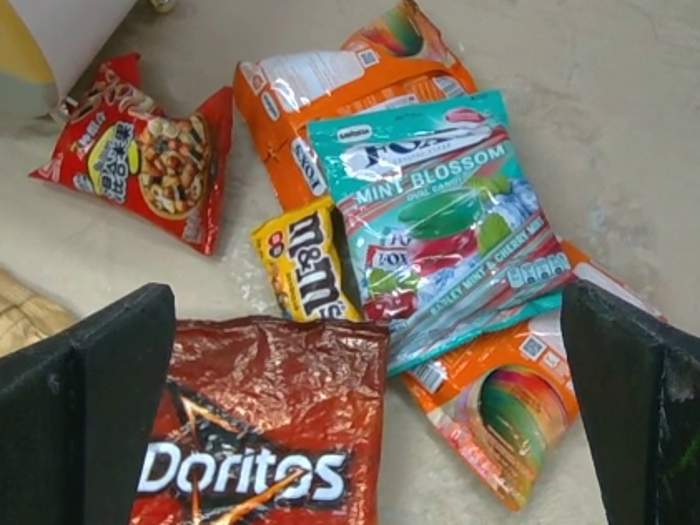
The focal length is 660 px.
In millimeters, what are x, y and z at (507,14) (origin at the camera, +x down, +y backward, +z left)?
(-205, -522, -130)

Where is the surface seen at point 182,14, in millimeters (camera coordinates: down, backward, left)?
(-202, -523, 136)

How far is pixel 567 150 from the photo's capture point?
47.6cm

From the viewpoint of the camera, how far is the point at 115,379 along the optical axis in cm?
11.8

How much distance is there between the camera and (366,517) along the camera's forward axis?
14.11 inches

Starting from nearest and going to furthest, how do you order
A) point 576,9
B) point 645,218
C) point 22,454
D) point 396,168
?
point 22,454 < point 396,168 < point 645,218 < point 576,9

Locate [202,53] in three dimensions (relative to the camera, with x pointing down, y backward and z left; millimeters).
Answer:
(-165, -509, 116)

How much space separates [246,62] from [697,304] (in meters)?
0.360

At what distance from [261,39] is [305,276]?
0.218 metres

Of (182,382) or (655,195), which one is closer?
(182,382)

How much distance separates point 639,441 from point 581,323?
3.4 cm

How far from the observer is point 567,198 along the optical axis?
46.3 cm

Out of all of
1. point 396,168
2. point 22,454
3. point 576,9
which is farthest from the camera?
point 576,9

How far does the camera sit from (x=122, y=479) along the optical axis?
0.122 m

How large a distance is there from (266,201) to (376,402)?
0.552ft

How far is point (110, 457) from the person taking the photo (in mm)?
116

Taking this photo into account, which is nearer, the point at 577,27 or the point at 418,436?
the point at 418,436

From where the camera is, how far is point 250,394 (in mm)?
391

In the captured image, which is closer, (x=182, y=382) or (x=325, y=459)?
(x=325, y=459)

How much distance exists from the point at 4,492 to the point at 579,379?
0.107 m

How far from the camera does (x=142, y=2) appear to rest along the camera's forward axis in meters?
0.526

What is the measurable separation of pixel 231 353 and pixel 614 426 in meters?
0.306

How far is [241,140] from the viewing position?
1.576 ft
